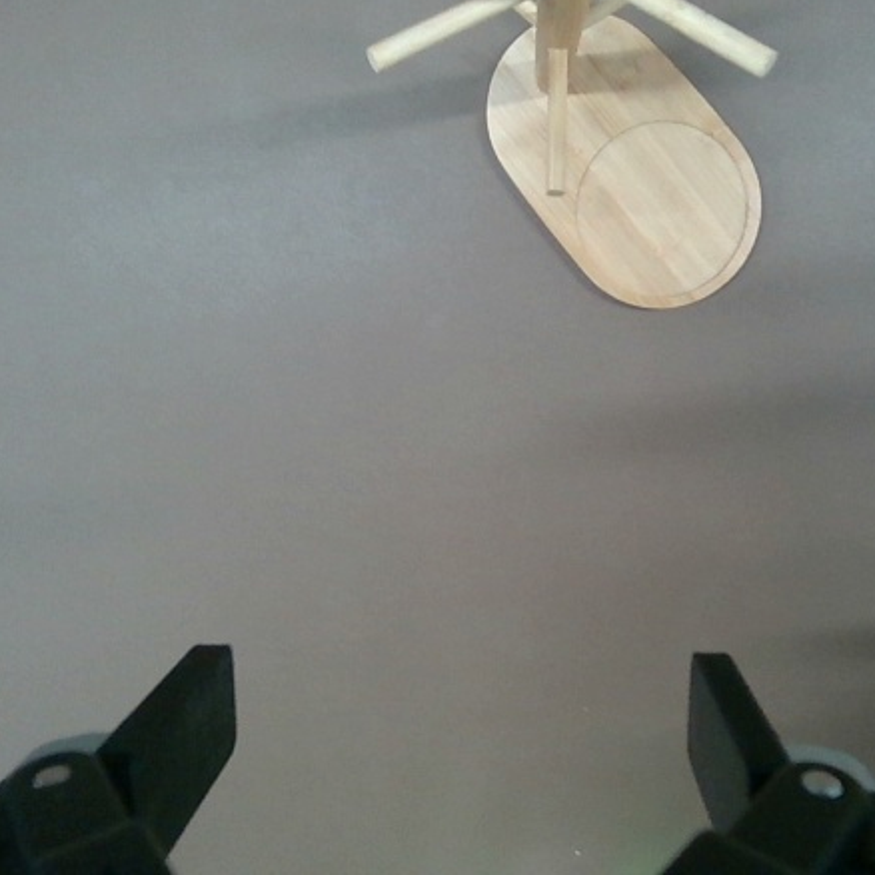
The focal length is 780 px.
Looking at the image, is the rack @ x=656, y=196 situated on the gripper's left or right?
Looks like right.

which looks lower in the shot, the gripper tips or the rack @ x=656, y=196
The gripper tips are lower in the shot.

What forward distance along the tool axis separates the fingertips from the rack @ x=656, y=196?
39.2 cm more.

